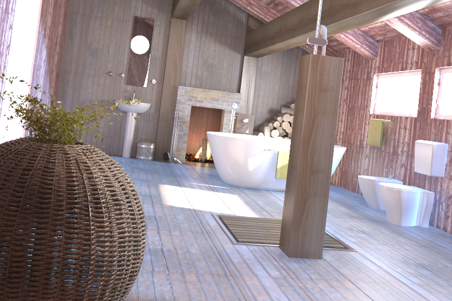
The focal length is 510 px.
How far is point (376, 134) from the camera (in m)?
6.870
